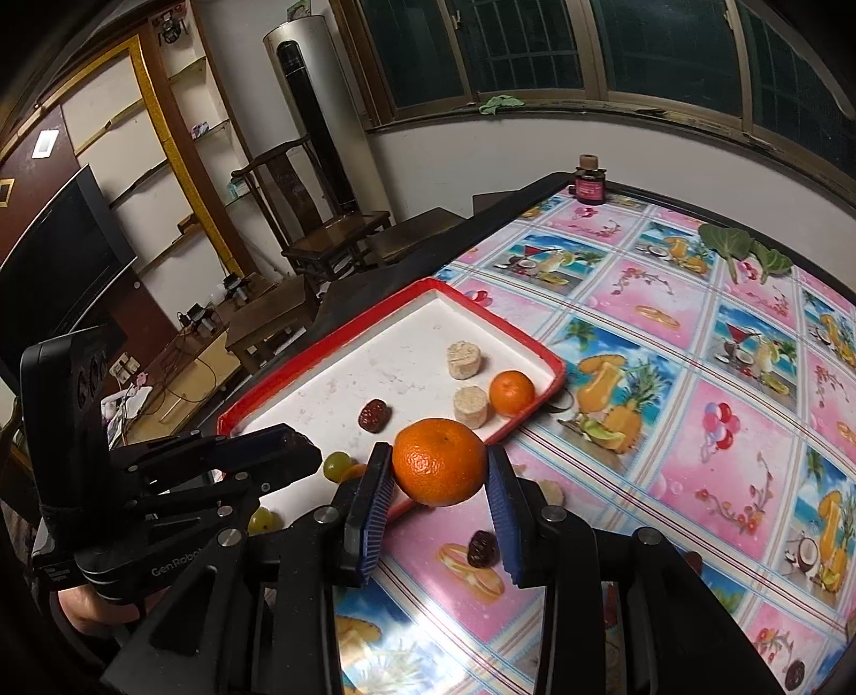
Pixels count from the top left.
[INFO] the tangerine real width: 3.3 cm
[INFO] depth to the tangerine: 10.5 cm
